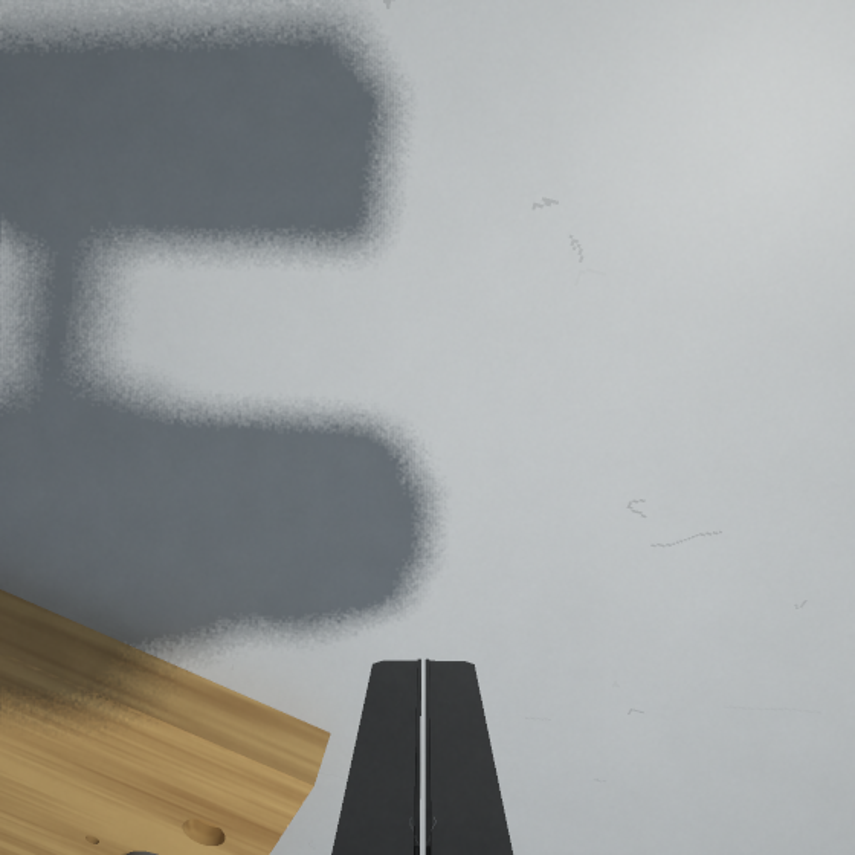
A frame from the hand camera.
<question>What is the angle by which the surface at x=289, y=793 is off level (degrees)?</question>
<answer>0</answer>
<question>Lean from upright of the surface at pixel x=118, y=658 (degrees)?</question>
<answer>0</answer>
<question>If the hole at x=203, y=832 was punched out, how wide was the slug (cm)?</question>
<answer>1.6</answer>
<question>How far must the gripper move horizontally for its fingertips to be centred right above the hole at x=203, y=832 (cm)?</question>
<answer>16.5</answer>
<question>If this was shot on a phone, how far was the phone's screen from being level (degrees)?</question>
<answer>27</answer>
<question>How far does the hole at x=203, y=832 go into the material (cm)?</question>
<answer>0.6</answer>
